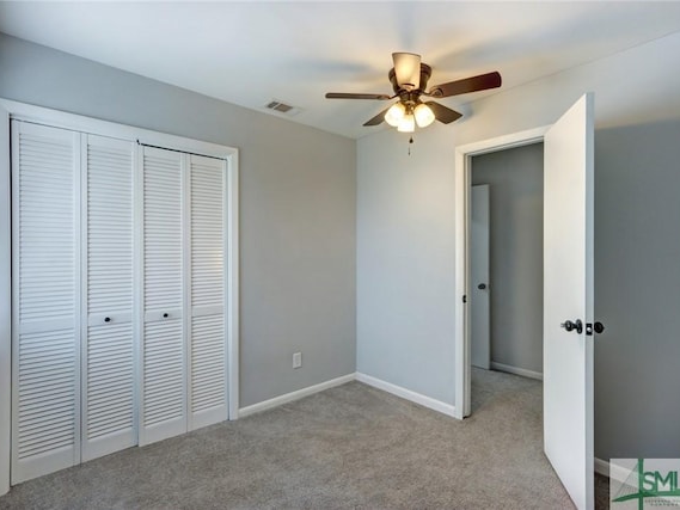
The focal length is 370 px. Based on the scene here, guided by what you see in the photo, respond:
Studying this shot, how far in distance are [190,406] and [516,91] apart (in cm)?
319

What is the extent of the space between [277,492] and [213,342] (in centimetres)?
120

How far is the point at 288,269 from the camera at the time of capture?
3.25 m

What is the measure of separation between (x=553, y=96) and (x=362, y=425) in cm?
261

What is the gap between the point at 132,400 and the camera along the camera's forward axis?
247cm

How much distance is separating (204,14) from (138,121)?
3.14ft

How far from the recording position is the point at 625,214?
2030 mm

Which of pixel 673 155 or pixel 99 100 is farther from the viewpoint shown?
pixel 99 100

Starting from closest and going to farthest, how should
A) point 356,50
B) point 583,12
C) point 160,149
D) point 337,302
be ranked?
point 583,12, point 356,50, point 160,149, point 337,302

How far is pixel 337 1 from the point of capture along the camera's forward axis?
171 centimetres

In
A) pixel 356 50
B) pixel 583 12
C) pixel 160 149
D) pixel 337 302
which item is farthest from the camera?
pixel 337 302

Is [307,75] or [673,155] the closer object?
[673,155]

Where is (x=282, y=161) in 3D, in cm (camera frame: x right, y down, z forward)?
(-48, -79, 319)

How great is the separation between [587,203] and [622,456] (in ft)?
4.84

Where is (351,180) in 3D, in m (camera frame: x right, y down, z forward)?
(0.12, -0.74, 3.71)

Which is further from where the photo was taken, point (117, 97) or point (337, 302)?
point (337, 302)

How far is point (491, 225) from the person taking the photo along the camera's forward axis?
4.07 meters

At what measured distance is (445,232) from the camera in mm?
2962

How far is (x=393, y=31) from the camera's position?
1917 millimetres

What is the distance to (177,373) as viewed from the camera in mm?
2662

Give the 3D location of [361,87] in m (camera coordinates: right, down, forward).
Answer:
(0.15, -1.17, 2.60)

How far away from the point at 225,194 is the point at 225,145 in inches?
14.5

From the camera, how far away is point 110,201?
2359mm
